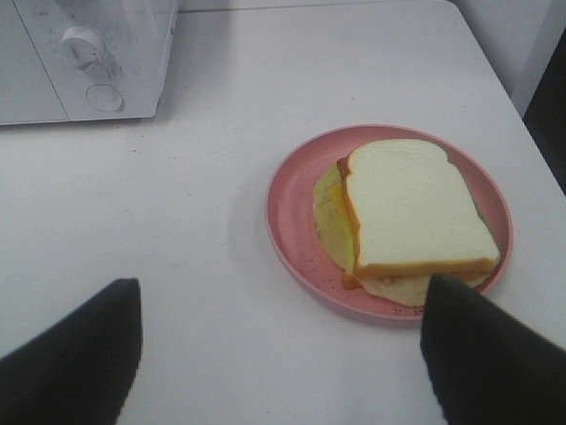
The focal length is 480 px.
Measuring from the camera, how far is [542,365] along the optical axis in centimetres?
8.0

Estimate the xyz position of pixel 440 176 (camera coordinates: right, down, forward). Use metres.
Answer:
(0.134, -0.031, 0.411)

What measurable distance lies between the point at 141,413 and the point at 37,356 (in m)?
0.29

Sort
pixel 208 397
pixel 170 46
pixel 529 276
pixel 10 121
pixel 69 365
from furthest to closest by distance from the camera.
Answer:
1. pixel 170 46
2. pixel 10 121
3. pixel 529 276
4. pixel 208 397
5. pixel 69 365

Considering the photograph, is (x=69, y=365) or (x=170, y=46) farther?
(x=170, y=46)

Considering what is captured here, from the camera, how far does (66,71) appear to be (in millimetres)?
468

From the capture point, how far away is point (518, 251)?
1.370 feet

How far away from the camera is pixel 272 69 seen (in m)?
0.60

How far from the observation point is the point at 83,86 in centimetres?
48.2

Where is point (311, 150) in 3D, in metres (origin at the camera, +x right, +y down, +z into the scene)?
(0.028, -0.061, 0.472)

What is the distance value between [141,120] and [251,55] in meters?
0.17

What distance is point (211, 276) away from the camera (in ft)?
1.35

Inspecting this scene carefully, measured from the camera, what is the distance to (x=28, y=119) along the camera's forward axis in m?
0.51

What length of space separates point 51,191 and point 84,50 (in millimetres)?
143

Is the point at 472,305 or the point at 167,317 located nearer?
the point at 472,305

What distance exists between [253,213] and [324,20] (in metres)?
0.35

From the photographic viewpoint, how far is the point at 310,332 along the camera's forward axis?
37.7 cm

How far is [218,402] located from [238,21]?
0.52 metres

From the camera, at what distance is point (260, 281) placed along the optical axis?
406mm

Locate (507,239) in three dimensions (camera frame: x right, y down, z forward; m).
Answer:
(0.182, 0.022, 0.395)

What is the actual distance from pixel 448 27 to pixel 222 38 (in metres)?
0.30

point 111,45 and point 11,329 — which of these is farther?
point 111,45

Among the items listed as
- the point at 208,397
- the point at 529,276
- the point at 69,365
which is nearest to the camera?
the point at 69,365
